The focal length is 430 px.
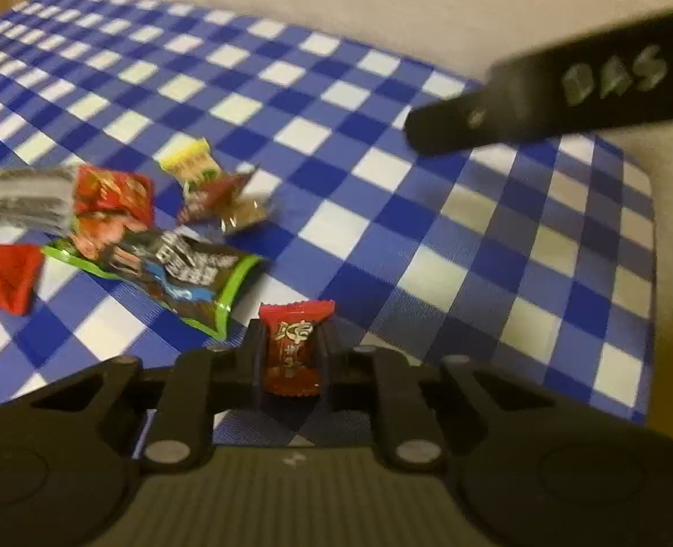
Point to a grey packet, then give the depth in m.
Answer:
(24, 201), 0.192 m

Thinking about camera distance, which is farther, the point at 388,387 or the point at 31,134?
the point at 31,134

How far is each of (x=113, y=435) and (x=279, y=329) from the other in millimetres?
80

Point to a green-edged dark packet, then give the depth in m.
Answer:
[168,267], 0.176 m

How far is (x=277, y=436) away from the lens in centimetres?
15.8

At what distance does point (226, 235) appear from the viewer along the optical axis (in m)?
0.21

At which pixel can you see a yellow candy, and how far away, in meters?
[191,161], 0.230 meters

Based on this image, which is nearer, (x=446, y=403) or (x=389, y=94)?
(x=446, y=403)

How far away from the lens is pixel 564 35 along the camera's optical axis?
240 mm

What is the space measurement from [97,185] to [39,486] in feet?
0.61

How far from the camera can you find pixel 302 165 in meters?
0.24

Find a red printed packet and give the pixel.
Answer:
(113, 198)

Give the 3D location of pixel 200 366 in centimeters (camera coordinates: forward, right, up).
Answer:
(9.2, -3.0, -2.1)

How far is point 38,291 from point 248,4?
1.050ft

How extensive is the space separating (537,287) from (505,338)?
3.6cm

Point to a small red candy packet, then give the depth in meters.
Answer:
(294, 348), 0.145 meters

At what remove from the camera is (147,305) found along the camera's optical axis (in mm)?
185

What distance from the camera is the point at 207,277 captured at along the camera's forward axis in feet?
0.57

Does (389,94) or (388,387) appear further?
(389,94)

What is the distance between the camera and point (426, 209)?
227 millimetres

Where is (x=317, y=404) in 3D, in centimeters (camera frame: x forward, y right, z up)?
(16.5, -0.7, -5.2)

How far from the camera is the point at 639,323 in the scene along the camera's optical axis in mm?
193
